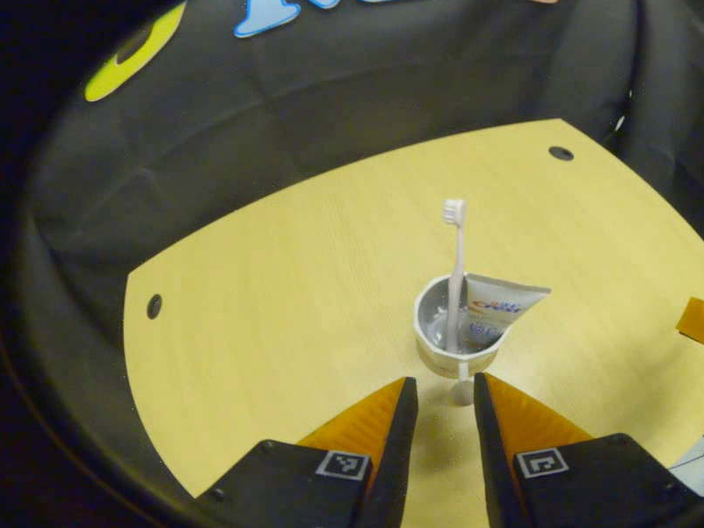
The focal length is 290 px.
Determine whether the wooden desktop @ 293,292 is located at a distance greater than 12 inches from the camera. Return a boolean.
true
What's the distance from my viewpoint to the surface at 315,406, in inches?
13.7 inches
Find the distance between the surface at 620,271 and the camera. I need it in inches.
11.6 inches
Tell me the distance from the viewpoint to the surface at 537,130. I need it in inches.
22.0 inches
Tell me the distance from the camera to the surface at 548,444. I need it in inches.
2.3 inches
